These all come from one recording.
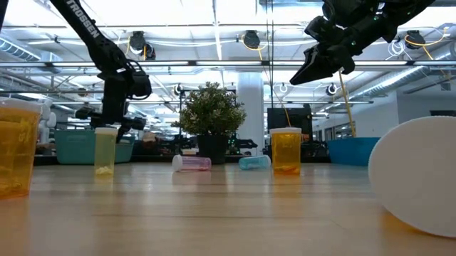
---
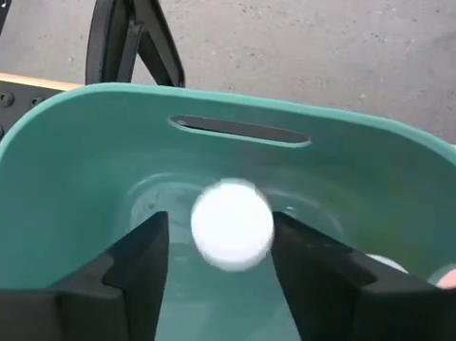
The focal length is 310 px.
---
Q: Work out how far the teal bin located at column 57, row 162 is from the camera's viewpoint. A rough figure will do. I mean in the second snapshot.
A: 11 cm
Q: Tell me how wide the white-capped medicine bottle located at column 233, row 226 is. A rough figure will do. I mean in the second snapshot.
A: 3 cm
